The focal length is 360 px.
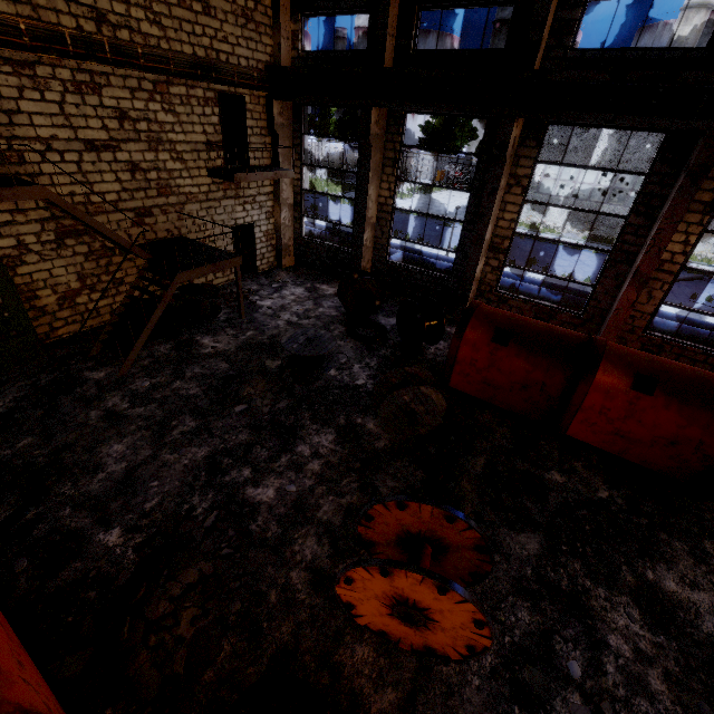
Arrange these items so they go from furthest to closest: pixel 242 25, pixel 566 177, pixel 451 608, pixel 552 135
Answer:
1. pixel 566 177
2. pixel 552 135
3. pixel 242 25
4. pixel 451 608

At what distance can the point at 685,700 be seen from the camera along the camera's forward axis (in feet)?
15.7

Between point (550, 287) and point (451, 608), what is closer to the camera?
point (451, 608)

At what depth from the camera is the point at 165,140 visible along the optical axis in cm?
1102

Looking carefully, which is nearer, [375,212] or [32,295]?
[32,295]

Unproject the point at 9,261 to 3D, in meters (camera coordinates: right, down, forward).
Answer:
(-8.75, -2.40, 8.99)

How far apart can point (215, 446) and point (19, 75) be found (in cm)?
943

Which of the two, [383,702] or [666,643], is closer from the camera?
[383,702]

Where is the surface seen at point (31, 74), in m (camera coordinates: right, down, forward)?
(-7.44, -6.47, 8.16)

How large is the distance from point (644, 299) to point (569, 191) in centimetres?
4234

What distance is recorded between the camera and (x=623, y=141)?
26438 mm

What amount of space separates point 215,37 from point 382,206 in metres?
7.31

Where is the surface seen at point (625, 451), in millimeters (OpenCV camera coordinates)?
(6065, 2131, 8070)

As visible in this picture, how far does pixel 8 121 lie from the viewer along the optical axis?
26.7 feet

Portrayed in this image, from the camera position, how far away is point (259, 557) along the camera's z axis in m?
5.79

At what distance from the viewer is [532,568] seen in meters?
6.00

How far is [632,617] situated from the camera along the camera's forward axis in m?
5.43

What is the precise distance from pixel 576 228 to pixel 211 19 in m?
30.0

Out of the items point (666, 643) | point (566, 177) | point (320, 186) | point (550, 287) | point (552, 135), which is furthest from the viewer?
point (566, 177)

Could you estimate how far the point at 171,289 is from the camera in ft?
31.8

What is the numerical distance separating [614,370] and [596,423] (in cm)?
127

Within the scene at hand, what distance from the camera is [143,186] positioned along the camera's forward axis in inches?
432

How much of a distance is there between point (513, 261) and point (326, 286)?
499 inches
